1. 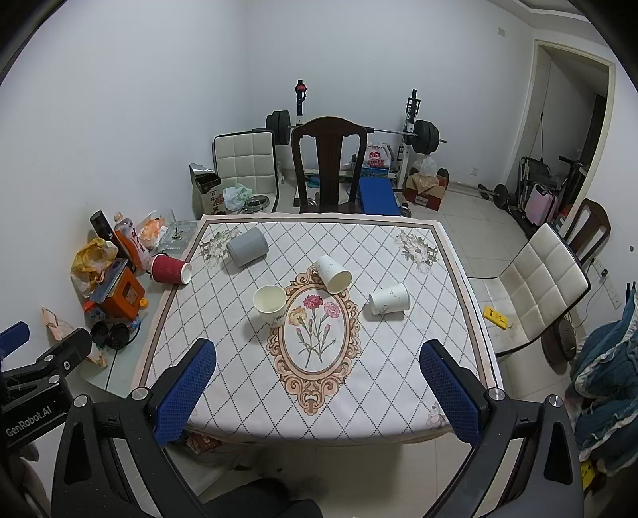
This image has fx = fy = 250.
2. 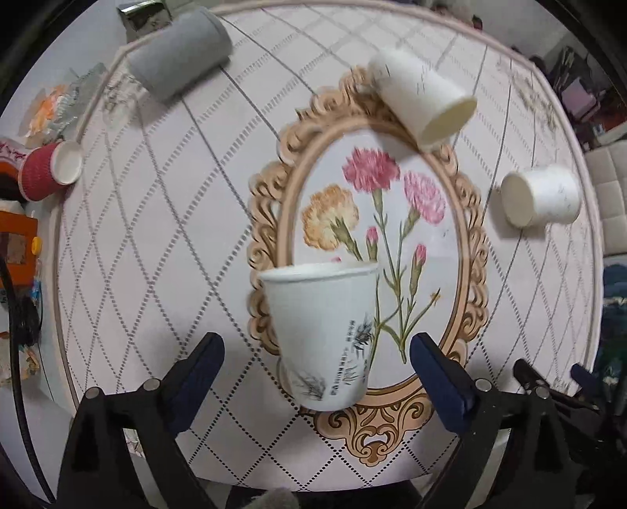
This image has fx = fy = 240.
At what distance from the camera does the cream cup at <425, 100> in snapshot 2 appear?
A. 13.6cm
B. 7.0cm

A. 13.6cm

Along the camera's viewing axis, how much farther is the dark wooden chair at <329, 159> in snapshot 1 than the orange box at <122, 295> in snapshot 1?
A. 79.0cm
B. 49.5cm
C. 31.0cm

A. 79.0cm

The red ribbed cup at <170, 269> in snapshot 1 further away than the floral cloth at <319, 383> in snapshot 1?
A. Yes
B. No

A. Yes

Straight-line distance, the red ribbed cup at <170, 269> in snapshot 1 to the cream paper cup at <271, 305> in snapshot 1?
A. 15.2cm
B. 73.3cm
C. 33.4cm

C. 33.4cm

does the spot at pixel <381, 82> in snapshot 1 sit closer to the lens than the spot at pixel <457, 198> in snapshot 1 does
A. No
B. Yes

B. Yes

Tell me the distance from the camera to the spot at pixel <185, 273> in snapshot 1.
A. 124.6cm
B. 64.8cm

B. 64.8cm

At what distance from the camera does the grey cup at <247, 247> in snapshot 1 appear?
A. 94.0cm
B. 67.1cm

B. 67.1cm

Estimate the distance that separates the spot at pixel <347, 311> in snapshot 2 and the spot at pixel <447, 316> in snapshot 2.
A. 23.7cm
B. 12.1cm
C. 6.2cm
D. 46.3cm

B. 12.1cm

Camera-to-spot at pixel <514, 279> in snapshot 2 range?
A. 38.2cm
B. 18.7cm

B. 18.7cm

